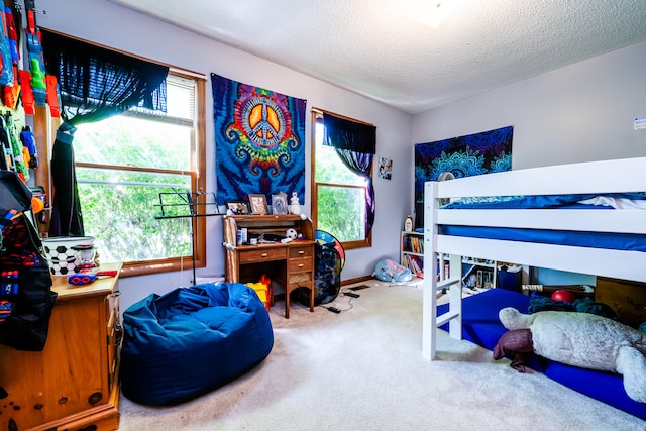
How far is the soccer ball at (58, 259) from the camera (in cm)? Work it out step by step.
Opposite edges: (46, 257), (76, 257)
Physical span ≈ 15.1 cm
Apparent span = 76 − 46 = 30 px
Focal length ≈ 270 px
Depth = focal length × physical span / apparent span = 270 × 15.1 / 30 = 135.9 cm
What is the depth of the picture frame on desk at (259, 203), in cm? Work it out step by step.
Opposite edges: (257, 193), (257, 214)
Physical span ≈ 21.5 cm
Apparent span = 214 − 193 = 21 px
Depth = focal length × physical span / apparent span = 270 × 21.5 / 21 = 276.4 cm
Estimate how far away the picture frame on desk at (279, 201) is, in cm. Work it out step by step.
Opposite edges: (279, 192), (279, 214)
Physical span ≈ 23.4 cm
Apparent span = 214 − 192 = 22 px
Depth = focal length × physical span / apparent span = 270 × 23.4 / 22 = 287.2 cm
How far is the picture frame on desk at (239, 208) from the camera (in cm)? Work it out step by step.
Opposite edges: (226, 208), (249, 207)
Physical span ≈ 21.5 cm
Apparent span = √((249 − 226)² + (208 − 207)²) = 23 px
Depth = focal length × physical span / apparent span = 270 × 21.5 / 23 = 252.4 cm
